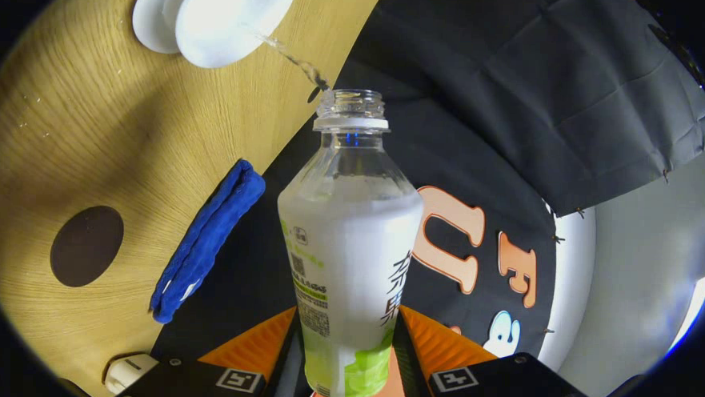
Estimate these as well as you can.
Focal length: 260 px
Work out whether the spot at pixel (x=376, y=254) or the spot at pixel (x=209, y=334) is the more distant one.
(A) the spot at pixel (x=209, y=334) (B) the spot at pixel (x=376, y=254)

(A) the spot at pixel (x=209, y=334)

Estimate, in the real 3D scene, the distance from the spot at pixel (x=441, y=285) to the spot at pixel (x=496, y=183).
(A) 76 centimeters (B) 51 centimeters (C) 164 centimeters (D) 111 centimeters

(B) 51 centimeters

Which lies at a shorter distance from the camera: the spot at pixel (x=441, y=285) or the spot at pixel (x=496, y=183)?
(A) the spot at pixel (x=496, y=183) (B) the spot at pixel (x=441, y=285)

(B) the spot at pixel (x=441, y=285)

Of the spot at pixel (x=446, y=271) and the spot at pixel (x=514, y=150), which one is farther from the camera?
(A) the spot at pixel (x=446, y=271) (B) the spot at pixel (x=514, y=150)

(B) the spot at pixel (x=514, y=150)

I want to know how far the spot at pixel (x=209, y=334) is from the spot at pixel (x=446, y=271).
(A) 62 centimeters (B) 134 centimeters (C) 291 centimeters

(A) 62 centimeters

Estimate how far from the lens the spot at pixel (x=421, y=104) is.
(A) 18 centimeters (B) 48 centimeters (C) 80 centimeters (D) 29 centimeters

(C) 80 centimeters

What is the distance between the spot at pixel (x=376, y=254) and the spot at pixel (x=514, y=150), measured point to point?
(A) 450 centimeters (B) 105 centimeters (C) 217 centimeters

(B) 105 centimeters

